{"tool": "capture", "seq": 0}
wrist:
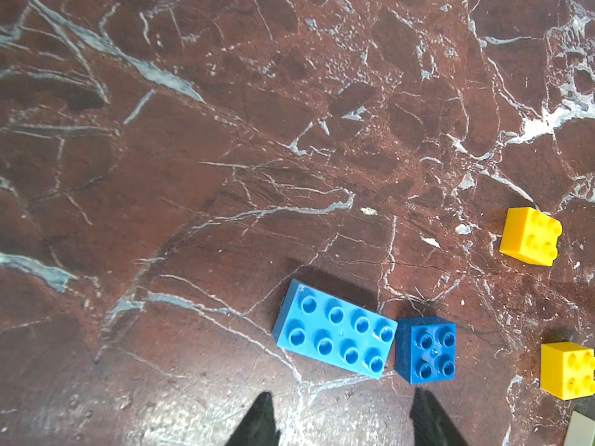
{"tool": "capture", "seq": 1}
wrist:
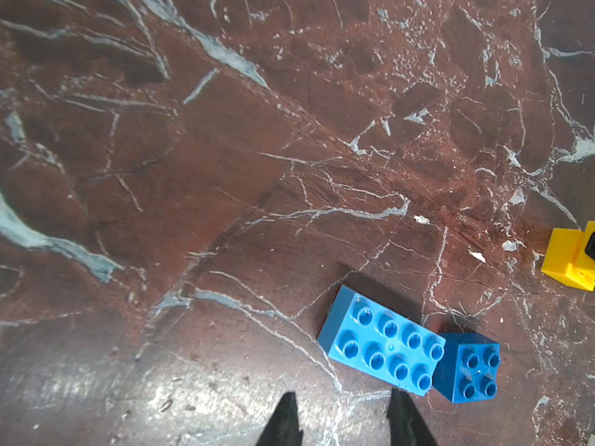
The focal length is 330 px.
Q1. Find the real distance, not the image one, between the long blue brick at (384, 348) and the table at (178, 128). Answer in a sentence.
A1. A string stretched from the long blue brick at (384, 348) to the table at (178, 128) would measure 0.140 m.

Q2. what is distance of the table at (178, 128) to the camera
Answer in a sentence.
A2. The z-distance from the camera to the table at (178, 128) is 0.157 m.

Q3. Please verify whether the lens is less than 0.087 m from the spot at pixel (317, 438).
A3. No

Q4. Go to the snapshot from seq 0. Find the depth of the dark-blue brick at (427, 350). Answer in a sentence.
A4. The dark-blue brick at (427, 350) is at a depth of 0.186 m.

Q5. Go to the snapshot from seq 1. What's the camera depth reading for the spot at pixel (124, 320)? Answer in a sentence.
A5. The z-distance from the camera to the spot at pixel (124, 320) is 0.156 m.

